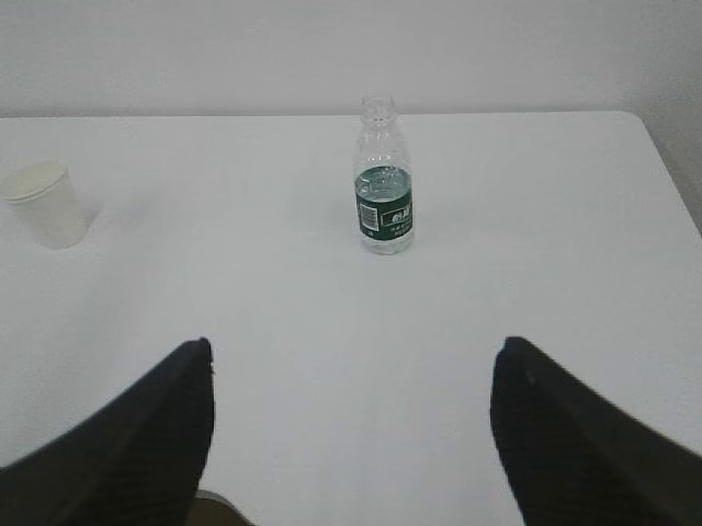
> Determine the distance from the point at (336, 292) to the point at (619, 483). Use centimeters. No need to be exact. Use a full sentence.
The Euclidean distance from the point at (336, 292) to the point at (619, 483) measures 49 centimeters.
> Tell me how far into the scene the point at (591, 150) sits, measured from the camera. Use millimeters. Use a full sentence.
The z-distance from the camera to the point at (591, 150) is 696 millimeters.
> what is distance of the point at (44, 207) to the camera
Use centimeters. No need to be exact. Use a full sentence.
The point at (44, 207) is at a depth of 58 centimeters.
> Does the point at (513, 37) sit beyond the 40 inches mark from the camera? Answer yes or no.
no
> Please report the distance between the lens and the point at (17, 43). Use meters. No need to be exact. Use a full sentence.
From the lens, the point at (17, 43) is about 0.80 meters away.
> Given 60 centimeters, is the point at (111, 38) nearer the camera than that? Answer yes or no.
no
